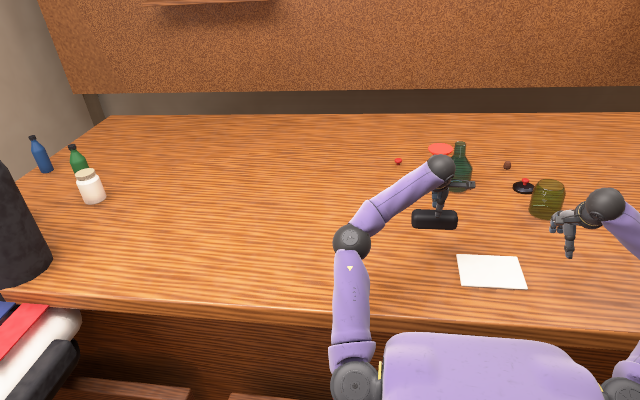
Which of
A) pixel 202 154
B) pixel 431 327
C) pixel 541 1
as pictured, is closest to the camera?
pixel 431 327

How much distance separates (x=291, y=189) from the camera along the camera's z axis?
175.9 centimetres

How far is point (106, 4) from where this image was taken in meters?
2.583

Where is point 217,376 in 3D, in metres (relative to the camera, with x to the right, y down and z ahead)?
(-0.404, 0.695, 1.708)

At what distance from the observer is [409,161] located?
1.891 meters

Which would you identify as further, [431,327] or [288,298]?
[288,298]

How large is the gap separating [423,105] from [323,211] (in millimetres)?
2097

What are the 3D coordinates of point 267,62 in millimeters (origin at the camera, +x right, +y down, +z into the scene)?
(-318, -832, 2625)

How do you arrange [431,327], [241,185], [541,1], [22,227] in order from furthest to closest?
[541,1], [241,185], [22,227], [431,327]

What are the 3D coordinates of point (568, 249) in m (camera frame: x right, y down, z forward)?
(0.601, 0.120, 1.049)

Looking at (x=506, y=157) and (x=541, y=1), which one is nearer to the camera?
(x=506, y=157)

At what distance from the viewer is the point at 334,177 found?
181.8 cm

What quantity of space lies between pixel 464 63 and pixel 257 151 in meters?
1.297

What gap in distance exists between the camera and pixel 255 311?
1238 millimetres

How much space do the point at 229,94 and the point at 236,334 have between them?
2.488 m

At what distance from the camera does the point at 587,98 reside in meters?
3.173

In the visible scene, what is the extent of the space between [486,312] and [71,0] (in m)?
2.841

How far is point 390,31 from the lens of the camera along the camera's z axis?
2.422m

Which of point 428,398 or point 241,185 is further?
point 241,185

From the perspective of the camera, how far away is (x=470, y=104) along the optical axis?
332.8 cm

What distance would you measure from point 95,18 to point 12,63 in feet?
2.276

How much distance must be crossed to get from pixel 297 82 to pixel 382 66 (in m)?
0.523

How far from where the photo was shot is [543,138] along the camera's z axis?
199.0 cm
